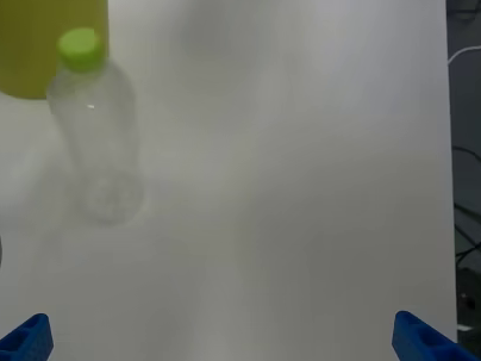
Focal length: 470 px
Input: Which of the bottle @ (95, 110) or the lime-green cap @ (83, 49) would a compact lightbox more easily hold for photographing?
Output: The lime-green cap
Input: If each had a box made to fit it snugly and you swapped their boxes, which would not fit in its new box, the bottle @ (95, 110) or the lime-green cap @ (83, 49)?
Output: The bottle
